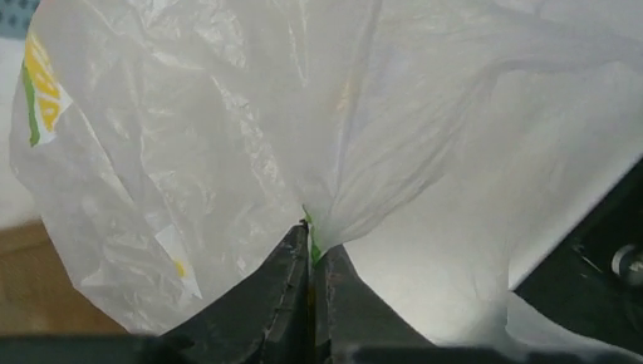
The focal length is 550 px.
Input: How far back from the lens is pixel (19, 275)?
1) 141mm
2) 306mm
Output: 2
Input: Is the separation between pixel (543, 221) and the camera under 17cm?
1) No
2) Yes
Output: 1
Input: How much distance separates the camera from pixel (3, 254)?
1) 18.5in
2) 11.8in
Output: 2
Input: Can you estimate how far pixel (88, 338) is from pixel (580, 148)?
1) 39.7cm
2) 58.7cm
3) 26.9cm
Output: 1
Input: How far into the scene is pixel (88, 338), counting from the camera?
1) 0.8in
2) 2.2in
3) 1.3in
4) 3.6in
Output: 3
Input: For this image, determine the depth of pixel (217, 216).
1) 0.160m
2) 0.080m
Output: 1
